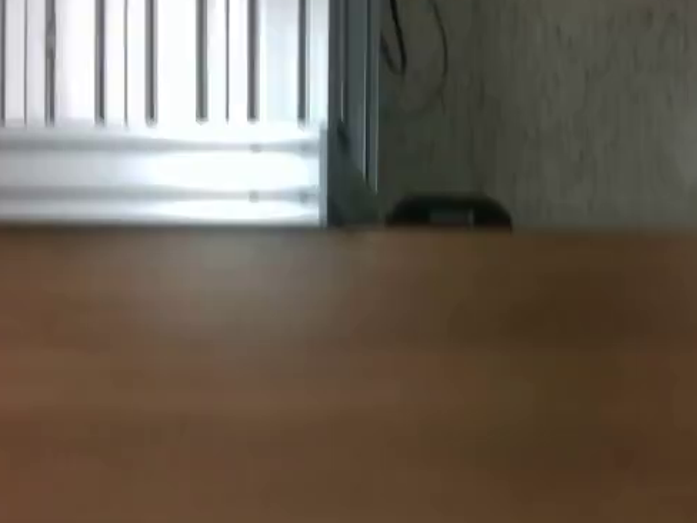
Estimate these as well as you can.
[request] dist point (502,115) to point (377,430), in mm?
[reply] 866
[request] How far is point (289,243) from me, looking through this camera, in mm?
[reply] 573
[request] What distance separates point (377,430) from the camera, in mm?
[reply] 572
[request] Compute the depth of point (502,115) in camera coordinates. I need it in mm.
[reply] 1339
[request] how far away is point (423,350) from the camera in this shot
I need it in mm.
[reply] 568
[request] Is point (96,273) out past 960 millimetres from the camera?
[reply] No
